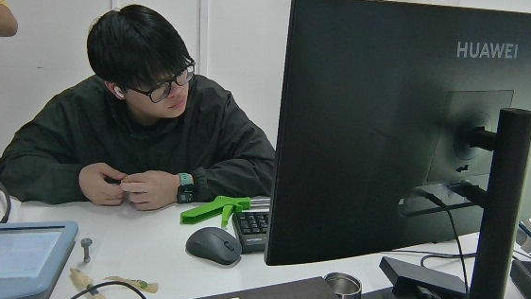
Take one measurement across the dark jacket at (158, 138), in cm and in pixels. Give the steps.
Real size ~ 62.6 cm
Endpoints: (13, 140), (267, 137)
Size in the image = sqrt((267 - 13)**2 + (140 - 137)**2) = 254 px
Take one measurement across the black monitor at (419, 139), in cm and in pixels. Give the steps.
Real size ~ 31.2 cm
Endpoints: (411, 244), (431, 6)
Size in the image = sqrt((431 - 411)**2 + (244 - 6)**2) = 239 px
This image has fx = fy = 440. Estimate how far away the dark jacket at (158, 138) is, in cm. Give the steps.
Depth = focal length * real size / size in the image = 440 * 62.6 / 254 = 108.4 cm
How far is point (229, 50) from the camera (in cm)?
224.1
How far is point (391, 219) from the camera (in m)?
0.56
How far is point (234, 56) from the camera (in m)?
2.25
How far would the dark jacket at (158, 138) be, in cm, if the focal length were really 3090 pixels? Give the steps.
Depth = focal length * real size / size in the image = 3090 * 62.6 / 254 = 761.6 cm
